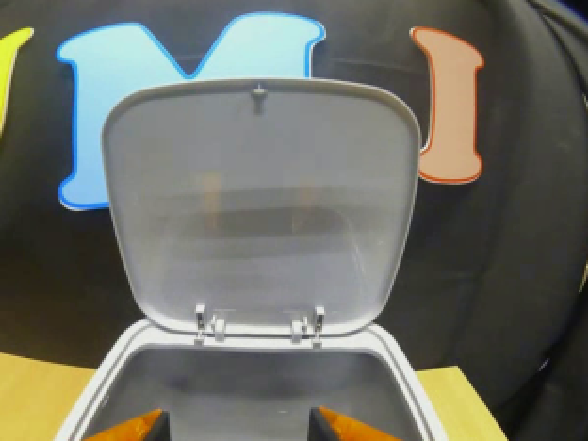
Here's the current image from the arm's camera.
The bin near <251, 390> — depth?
0.242 m
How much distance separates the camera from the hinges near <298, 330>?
0.224 m
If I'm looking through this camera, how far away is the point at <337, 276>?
0.213 m
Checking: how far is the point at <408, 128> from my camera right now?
0.176 m
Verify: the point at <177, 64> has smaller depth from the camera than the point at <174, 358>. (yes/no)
no
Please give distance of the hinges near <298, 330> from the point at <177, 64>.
0.362 m
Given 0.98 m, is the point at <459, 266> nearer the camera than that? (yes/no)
yes
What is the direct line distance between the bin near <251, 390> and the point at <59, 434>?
0.181 m
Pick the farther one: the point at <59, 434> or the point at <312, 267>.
the point at <312, 267>
